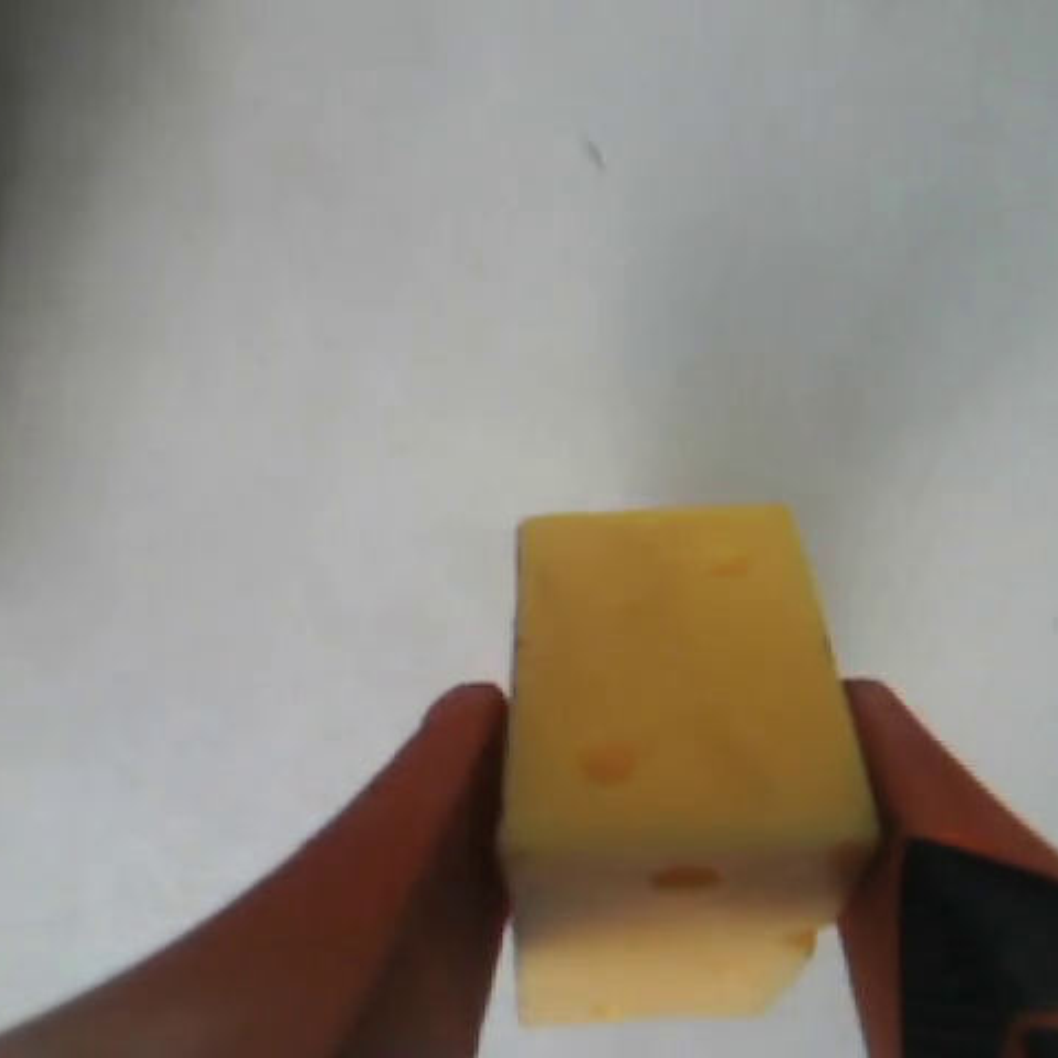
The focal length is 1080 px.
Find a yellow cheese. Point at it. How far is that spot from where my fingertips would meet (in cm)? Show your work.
Where the fingertips would meet: at (670, 769), depth ≈ 12.0 cm
Yellow cheese: at (691, 825), depth ≈ 9.1 cm
Ahead = object depth − fingertip depth = 9.1 − 12.0 = -2.9 cm
Right of the fingertips ≈ 0.1 cm
Down from the fingertips ≈ -0.3 cm
Distance = √(ahead² + right² + down²) = √((-2.9)² + 0.1² + (-0.3)²) = 2.9 cm
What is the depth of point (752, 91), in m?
0.16
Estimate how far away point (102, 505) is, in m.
0.16
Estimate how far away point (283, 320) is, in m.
0.16
